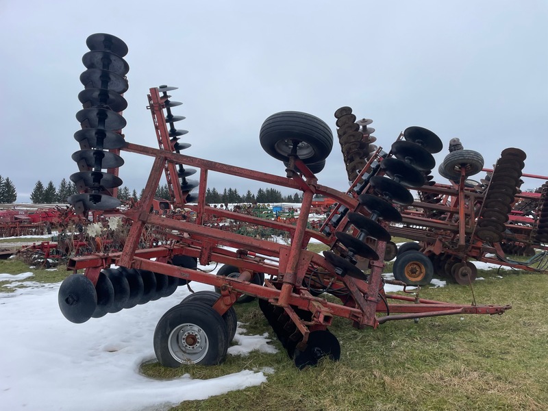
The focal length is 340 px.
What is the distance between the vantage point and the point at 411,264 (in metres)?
7.62

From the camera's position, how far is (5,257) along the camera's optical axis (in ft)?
36.7

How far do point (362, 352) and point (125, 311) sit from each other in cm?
345

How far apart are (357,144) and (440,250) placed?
10.5ft

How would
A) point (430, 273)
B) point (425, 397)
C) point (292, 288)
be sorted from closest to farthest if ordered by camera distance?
point (425, 397), point (292, 288), point (430, 273)

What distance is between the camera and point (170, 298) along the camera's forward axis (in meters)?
5.99

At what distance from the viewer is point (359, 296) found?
3742 mm

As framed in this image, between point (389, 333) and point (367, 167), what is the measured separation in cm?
240

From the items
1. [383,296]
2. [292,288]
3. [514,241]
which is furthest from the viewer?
[514,241]

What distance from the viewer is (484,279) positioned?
8094 millimetres

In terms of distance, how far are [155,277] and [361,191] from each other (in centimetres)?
302

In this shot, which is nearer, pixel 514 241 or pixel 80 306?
pixel 80 306

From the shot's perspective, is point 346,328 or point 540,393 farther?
point 346,328

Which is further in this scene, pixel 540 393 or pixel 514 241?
pixel 514 241

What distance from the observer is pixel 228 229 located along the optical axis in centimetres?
1480

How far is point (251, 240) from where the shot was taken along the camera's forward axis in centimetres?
381

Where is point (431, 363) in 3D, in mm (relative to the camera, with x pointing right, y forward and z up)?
(1509, 3289, -1509)

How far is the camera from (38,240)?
1664 cm

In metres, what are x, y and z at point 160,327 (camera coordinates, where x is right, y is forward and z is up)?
(-1.10, 3.34, -1.18)

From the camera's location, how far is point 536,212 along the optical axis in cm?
977

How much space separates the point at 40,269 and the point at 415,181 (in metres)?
9.90

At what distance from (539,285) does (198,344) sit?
7.27m

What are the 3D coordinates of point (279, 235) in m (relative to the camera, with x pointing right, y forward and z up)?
(0.32, 19.03, -1.69)
